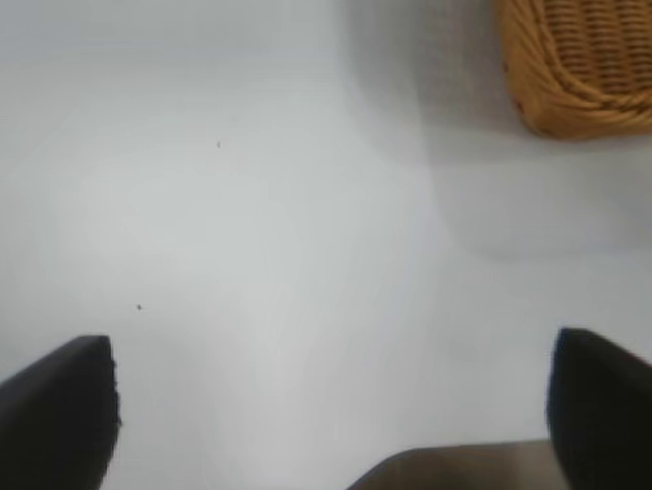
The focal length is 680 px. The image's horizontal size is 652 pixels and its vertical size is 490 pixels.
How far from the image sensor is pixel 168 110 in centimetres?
37.4

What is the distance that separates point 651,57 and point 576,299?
0.496ft

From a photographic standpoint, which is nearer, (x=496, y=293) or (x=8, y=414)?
(x=8, y=414)

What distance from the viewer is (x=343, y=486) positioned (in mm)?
327

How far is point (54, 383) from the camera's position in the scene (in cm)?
10.0

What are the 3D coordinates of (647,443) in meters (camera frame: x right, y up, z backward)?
(0.043, -0.026, -0.091)

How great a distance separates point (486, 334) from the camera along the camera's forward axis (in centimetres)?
35.4

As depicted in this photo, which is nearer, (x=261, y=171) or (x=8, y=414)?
(x=8, y=414)

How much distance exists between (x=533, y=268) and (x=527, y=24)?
0.13 meters

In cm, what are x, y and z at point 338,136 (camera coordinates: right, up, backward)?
(0.7, 6.0, -37.9)

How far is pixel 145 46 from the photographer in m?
0.38

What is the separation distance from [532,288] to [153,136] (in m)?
0.22

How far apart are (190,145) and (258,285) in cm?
8.6

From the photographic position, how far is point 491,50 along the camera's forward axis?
15.93 inches

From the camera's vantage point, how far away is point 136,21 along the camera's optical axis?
387mm

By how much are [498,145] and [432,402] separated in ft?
0.49

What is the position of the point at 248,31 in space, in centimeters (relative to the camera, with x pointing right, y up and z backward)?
(-4.4, 12.3, -39.3)

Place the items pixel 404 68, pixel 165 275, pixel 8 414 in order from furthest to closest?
pixel 404 68 > pixel 165 275 > pixel 8 414

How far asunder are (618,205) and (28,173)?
32.0 cm

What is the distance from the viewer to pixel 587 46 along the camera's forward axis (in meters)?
0.39

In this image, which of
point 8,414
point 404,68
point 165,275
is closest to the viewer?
point 8,414

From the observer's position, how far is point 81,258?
0.35 meters
